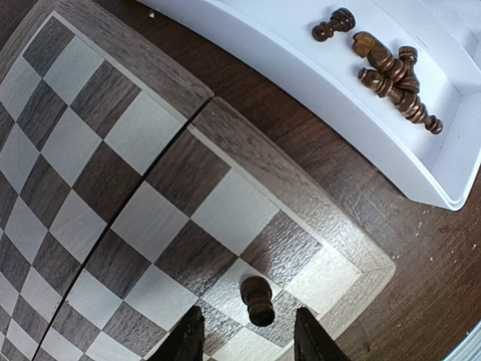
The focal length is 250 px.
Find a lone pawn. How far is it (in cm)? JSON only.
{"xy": [257, 299], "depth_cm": 10.5}
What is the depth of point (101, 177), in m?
0.110
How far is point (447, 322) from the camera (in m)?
0.172
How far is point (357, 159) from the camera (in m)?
0.147
